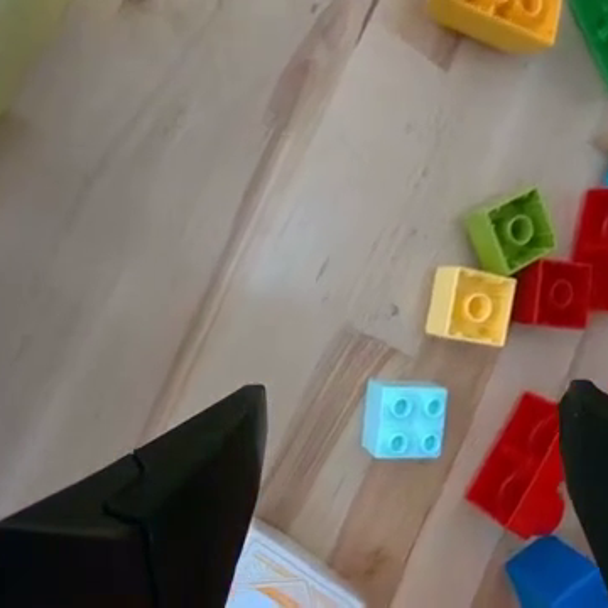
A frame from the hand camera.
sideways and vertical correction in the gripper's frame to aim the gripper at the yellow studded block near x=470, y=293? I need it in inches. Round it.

Right by 2in, then down by 1in.

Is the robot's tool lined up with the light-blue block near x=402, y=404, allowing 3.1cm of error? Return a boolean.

False

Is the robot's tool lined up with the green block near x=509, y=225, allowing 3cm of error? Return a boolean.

False

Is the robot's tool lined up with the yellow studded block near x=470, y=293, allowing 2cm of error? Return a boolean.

False

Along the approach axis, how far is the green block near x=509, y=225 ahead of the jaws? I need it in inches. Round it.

~6in.

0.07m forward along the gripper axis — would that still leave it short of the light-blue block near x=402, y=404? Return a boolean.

True

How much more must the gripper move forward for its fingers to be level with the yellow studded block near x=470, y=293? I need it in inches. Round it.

~5in.

